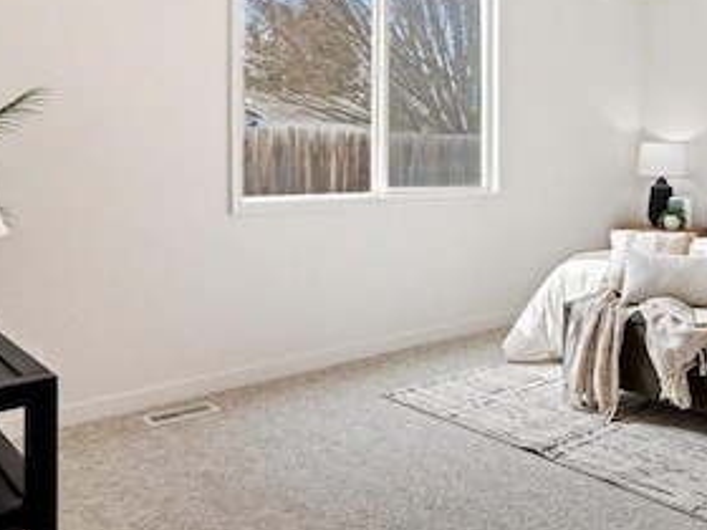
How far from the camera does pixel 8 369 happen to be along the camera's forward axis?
1.60 meters

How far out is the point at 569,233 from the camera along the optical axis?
539 cm

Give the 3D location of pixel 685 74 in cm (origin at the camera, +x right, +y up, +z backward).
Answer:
(248, 142, -539)

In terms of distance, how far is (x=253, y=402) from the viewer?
3.76 metres

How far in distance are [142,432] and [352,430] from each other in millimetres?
828

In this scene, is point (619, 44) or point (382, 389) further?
point (619, 44)

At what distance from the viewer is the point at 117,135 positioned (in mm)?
3565

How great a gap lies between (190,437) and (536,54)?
3224 millimetres

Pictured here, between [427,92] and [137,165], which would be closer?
[137,165]

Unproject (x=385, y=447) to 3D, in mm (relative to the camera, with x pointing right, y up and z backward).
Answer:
(141, -684, -3122)

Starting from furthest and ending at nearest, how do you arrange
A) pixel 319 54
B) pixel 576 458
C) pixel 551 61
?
pixel 551 61, pixel 319 54, pixel 576 458

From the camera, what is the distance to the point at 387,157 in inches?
179

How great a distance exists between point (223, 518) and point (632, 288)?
1785mm

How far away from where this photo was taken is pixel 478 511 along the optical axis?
8.37 ft

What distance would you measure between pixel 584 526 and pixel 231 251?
219cm

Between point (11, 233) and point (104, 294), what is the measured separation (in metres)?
0.46

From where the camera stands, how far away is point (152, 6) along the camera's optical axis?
358 centimetres

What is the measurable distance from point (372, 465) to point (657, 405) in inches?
51.2

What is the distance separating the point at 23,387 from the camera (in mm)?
1477

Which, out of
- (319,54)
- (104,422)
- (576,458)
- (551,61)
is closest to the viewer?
(576,458)

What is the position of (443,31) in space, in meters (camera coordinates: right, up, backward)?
(0.55, 1.45, -4.70)

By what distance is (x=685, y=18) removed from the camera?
17.5ft
